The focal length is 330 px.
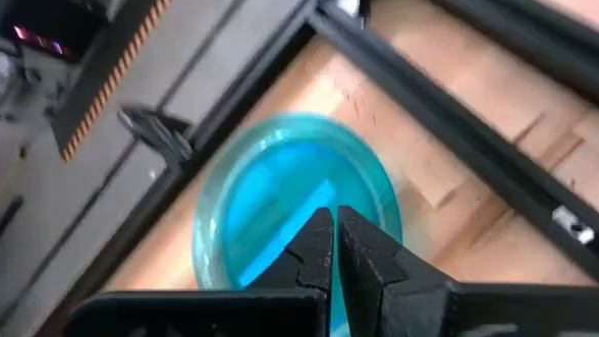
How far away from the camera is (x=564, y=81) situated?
6.19 inches

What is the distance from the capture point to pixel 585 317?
0.04 meters

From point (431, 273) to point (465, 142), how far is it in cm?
12.3

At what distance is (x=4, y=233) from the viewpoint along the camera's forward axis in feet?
8.68

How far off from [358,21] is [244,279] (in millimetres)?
187

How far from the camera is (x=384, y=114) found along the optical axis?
0.675 ft

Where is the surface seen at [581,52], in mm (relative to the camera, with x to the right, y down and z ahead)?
(133, -55, 152)

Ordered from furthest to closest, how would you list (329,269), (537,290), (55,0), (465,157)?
1. (55,0)
2. (465,157)
3. (329,269)
4. (537,290)

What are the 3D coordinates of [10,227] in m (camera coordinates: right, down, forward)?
(-2.292, 0.468, 2.606)

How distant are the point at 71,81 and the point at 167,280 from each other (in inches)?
111.45

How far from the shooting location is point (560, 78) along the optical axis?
0.16m

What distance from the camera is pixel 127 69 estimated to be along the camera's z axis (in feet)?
6.79

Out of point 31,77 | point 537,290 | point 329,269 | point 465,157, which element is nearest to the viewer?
point 537,290

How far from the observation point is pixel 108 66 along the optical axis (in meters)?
2.21

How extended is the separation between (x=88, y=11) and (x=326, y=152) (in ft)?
9.33

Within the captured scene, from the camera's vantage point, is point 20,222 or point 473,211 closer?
point 473,211

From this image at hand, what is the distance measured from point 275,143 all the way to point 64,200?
2536 mm

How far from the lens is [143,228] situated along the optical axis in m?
0.30

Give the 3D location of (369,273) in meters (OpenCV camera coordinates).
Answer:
(0.014, 0.021, 0.066)

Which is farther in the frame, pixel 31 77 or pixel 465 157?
pixel 31 77

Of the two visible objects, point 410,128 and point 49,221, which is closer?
point 410,128

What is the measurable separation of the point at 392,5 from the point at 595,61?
115mm

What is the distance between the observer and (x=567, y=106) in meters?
0.16
